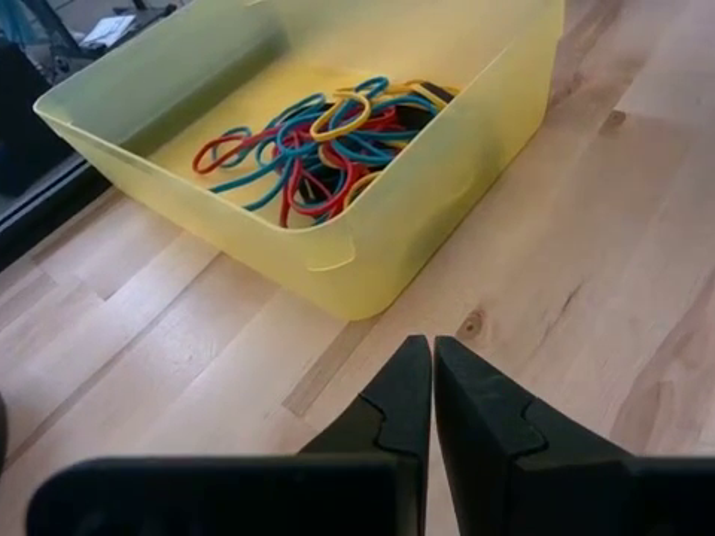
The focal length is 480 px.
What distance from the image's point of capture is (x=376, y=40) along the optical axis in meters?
0.320

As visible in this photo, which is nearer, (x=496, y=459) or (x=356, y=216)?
(x=496, y=459)

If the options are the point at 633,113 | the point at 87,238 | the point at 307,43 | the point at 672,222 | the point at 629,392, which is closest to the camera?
the point at 629,392

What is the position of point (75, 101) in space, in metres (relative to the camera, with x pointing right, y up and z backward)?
(-0.178, 0.105, -0.315)

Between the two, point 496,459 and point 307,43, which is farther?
point 307,43

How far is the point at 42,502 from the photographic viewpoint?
0.037m

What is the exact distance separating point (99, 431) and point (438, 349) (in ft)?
0.576

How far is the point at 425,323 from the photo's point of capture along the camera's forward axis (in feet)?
0.643

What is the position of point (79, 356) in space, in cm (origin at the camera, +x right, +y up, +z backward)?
(-13.4, -4.3, -24.1)

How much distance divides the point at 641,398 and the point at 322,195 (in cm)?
16.0

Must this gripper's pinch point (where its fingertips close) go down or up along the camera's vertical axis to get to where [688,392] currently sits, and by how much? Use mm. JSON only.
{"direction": "down", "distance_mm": 21}

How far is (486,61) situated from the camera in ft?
0.887

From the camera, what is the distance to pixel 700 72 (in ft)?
0.816

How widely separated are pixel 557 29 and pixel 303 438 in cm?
21.5

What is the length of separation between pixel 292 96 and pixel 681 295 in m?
0.283

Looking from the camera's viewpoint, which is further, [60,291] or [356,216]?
[60,291]

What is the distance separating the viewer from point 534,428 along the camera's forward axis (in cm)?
6.3

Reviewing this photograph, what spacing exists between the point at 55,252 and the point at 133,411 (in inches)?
6.01

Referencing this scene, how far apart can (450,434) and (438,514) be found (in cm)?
8.0

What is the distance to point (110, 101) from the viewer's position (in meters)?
0.329

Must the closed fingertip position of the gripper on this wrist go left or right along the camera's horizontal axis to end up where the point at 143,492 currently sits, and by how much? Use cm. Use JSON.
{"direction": "left", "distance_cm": 3.2}

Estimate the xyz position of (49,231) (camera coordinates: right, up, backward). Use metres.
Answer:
(-0.201, 0.024, -0.327)

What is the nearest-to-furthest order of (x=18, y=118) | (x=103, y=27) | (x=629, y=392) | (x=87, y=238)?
(x=629, y=392)
(x=87, y=238)
(x=18, y=118)
(x=103, y=27)

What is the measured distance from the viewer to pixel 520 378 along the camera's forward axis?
0.554 feet

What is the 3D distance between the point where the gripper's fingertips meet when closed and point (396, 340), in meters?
0.086

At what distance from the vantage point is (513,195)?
0.753 feet

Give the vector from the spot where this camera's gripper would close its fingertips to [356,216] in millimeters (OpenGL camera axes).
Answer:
(-17, 37, -54)
